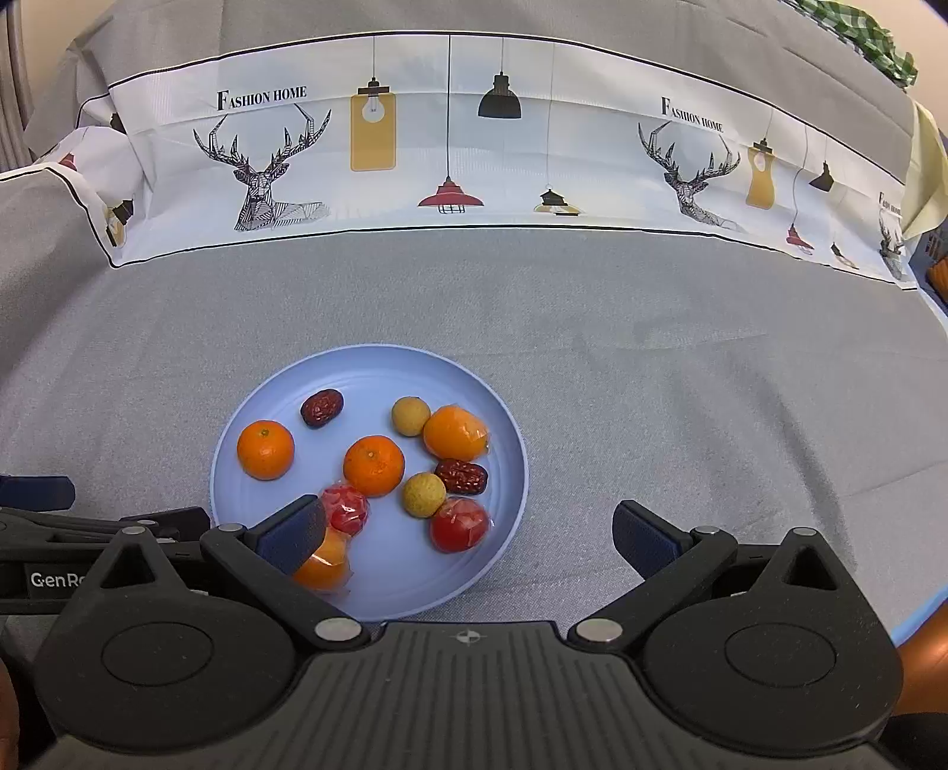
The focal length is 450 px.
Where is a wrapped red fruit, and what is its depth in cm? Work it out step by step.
Location: (458, 525)
Opposite edges: (438, 510), (478, 543)
Span in pixels = √((478 - 438)² + (543 - 510)²) = 52 px
True span ≈ 3.0 cm
Depth = focal length · true span / span in pixels = 450 · 3.0 / 52 = 26.0 cm
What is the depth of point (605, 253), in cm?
47.9
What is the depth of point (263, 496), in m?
0.26
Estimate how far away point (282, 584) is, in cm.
6.7
